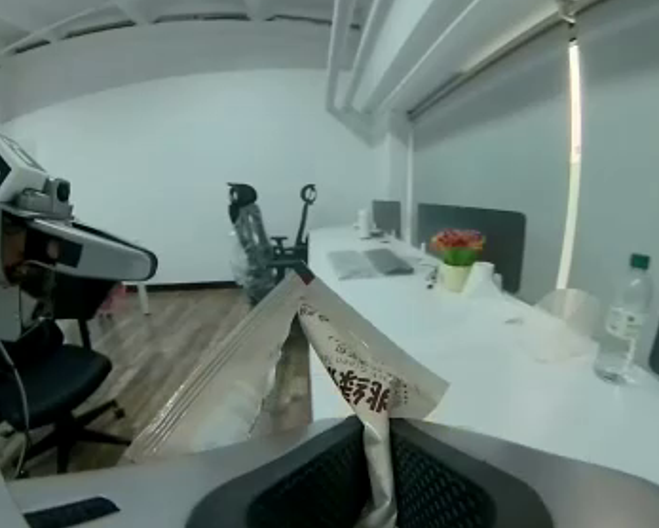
[INFO] camera-to-pale printed wrapper located at (x=357, y=377) distance: 11 cm
